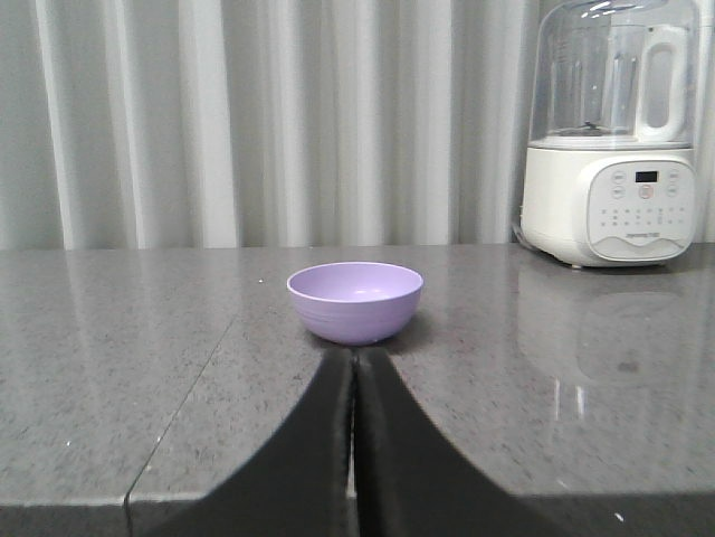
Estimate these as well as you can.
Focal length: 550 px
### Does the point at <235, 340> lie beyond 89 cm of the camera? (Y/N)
N

